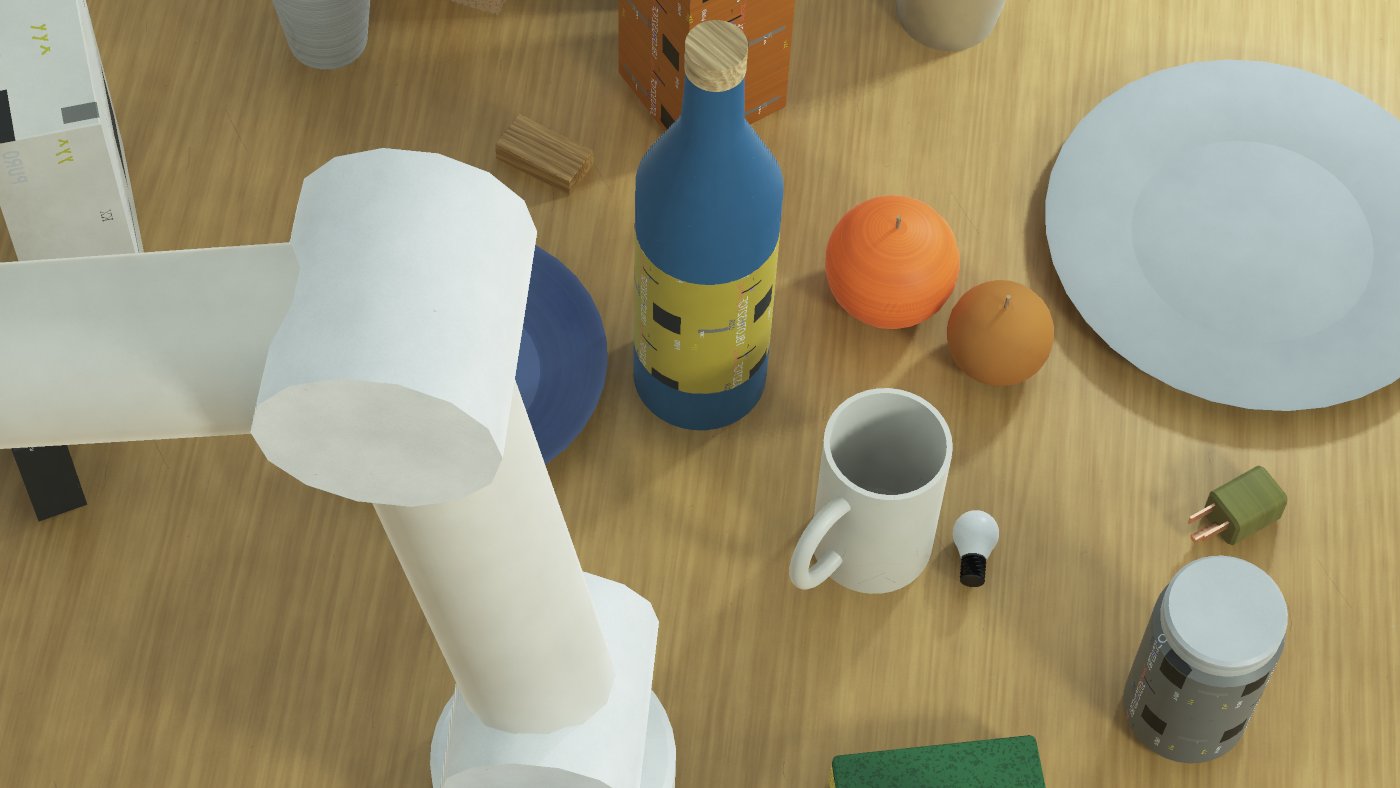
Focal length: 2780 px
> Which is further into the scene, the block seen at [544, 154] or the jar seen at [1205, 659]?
The block.
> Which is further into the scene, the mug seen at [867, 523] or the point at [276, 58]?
The point at [276, 58].
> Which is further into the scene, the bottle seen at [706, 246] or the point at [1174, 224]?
The point at [1174, 224].
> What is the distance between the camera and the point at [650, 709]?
Approx. 143 centimeters.
